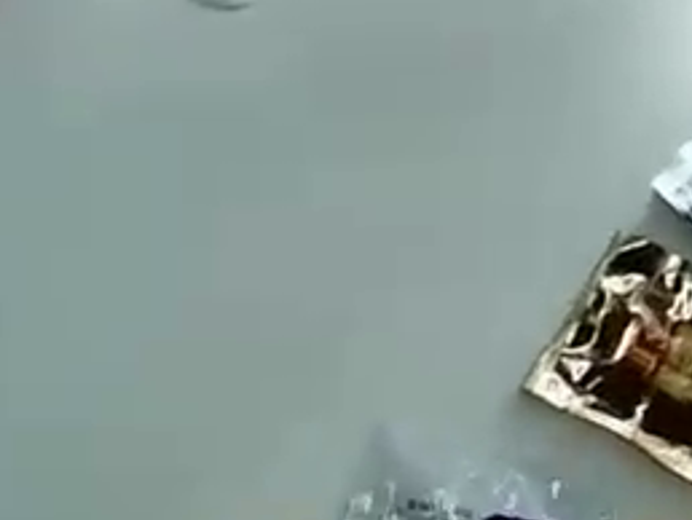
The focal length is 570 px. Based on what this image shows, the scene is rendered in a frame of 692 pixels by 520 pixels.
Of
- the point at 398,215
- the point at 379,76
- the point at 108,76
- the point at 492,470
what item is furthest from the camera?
the point at 108,76

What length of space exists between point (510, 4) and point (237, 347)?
21.8 centimetres

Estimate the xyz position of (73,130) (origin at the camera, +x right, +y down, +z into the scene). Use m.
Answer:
(-0.139, -0.065, 0.257)

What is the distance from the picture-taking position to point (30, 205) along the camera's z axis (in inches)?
8.90

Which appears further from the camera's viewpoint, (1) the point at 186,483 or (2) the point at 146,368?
(2) the point at 146,368

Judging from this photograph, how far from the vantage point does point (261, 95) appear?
9.42 inches

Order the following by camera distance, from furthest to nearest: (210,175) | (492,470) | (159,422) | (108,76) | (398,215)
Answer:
1. (108,76)
2. (210,175)
3. (398,215)
4. (159,422)
5. (492,470)

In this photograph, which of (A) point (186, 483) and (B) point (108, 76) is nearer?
(A) point (186, 483)

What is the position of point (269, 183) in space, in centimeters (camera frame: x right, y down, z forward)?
(-2.8, -2.7, 20.2)

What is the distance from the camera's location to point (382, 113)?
21.6cm

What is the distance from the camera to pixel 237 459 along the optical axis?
14.0 cm

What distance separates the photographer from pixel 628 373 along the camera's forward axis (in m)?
0.133

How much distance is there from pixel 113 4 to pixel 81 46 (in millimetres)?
61

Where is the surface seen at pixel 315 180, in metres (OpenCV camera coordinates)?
(-0.011, -0.028, 0.198)

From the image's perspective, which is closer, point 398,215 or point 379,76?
point 398,215

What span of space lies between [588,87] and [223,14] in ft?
0.678

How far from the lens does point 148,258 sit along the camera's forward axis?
190 millimetres

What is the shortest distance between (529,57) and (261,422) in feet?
0.612

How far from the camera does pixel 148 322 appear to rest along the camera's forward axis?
0.568ft

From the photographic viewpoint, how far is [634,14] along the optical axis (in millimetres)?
247

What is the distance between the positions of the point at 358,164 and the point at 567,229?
77 millimetres

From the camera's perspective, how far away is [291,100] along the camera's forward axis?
233 mm

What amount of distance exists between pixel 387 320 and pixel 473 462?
1.87 inches
